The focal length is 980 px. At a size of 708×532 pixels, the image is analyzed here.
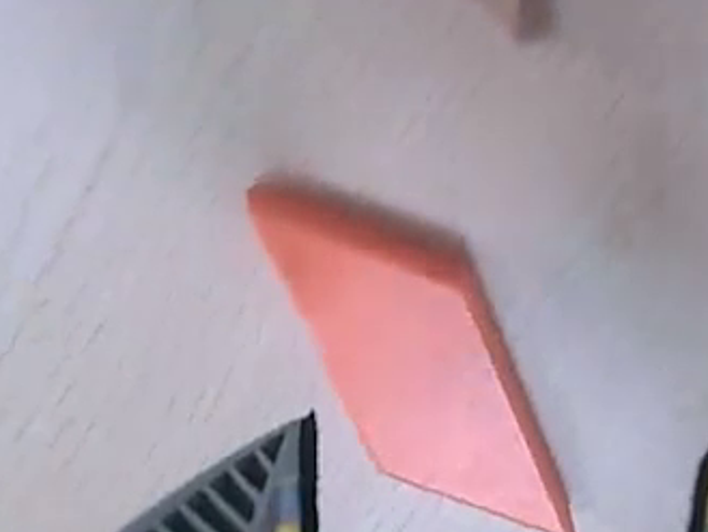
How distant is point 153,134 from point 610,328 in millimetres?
75

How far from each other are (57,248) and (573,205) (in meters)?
0.079

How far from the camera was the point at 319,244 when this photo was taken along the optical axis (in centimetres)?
14.4

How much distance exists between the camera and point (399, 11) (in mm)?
135

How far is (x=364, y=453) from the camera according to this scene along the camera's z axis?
0.161 m

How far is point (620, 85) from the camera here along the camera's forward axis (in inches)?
5.37

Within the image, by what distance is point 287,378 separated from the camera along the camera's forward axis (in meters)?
0.157

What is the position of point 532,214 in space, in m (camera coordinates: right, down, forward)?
(0.026, -0.008, 0.144)

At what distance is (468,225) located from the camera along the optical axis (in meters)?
0.145

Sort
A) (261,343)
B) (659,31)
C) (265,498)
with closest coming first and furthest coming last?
1. (265,498)
2. (659,31)
3. (261,343)

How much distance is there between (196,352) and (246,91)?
0.141 ft

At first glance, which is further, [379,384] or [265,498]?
[379,384]

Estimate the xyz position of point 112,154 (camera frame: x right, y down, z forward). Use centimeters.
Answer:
(-3.6, -1.6, 14.6)

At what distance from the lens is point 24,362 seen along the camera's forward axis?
0.524 ft

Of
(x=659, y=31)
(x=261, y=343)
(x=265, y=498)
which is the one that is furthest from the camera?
(x=261, y=343)

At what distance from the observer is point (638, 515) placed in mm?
161

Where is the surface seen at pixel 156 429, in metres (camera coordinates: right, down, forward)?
(-0.033, 0.027, 0.163)

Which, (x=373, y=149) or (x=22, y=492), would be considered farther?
(x=22, y=492)

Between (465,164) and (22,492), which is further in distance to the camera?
(22,492)

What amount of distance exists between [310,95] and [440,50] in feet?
0.063

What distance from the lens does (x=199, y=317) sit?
15.5 cm

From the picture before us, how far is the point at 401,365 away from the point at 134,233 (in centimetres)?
4.5

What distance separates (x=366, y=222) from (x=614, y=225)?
0.036 metres
